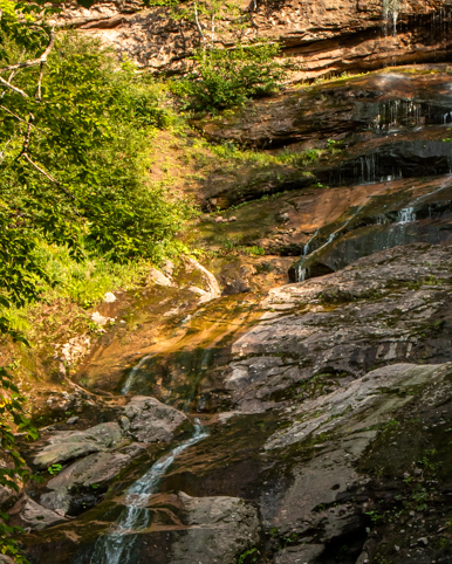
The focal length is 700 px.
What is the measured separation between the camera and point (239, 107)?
23.7 meters

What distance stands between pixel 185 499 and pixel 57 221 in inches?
162

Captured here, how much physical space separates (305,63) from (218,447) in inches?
725

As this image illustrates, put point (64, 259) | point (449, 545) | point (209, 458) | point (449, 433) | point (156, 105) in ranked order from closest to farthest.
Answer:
point (449, 545), point (449, 433), point (209, 458), point (64, 259), point (156, 105)

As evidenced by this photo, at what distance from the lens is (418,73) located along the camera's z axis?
74.3 feet

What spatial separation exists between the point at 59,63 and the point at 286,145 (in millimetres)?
10141

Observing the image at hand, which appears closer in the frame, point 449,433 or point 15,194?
point 449,433

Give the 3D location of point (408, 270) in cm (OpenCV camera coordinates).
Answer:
(337, -19, 1300)

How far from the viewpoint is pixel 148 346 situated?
1373 centimetres

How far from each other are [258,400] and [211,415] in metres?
0.83

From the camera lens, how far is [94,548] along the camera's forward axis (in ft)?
28.5

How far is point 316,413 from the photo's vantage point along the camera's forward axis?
972cm

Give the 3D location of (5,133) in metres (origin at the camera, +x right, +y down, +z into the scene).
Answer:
(-2.59, -1.70, 8.86)

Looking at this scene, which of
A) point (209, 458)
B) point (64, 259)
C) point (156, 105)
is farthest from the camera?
point (156, 105)

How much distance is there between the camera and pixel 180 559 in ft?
27.2

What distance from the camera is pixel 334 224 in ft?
54.2

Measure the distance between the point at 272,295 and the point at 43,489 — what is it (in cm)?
612

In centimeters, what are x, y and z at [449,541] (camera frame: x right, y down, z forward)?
(223, 258, 661)

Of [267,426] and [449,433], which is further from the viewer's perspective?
[267,426]

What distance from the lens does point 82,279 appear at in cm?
1519

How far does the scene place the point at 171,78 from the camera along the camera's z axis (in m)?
24.9

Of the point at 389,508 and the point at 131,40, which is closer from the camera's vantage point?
the point at 389,508

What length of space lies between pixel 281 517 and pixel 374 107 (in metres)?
15.3
